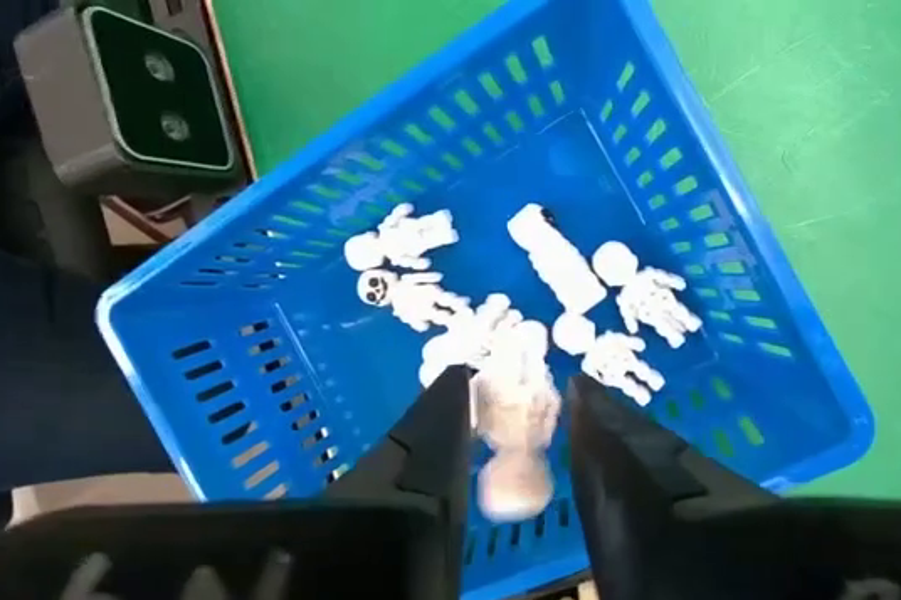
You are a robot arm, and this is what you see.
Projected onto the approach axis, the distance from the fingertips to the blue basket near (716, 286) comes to 4 cm.
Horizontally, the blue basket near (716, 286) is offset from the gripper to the right.
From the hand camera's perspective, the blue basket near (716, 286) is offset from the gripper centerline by 1 cm up.
